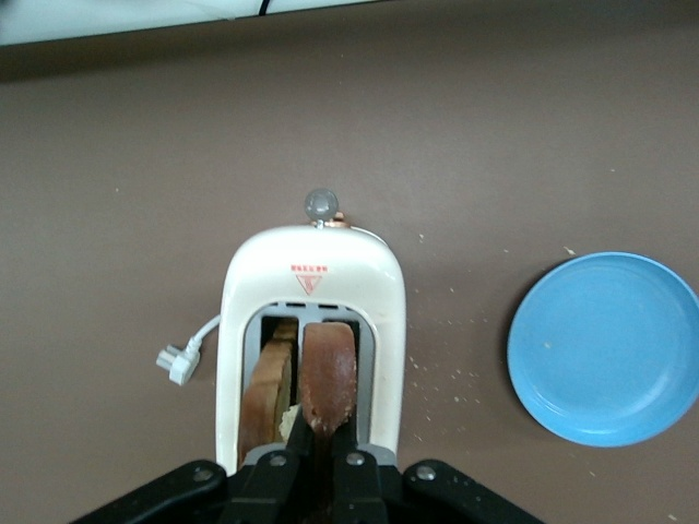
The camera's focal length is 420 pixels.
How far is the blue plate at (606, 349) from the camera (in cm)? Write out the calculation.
Physical size ≈ 19.8 cm
Edges: (602, 252), (602, 447)
Size in pixels = 447 - 252 = 195 px
Distance from the camera = focal length * physical size / size in pixels = 420 * 19.8 / 195 = 42.6 cm
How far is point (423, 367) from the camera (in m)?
0.447
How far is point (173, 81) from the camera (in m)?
0.428
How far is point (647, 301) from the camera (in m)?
0.425
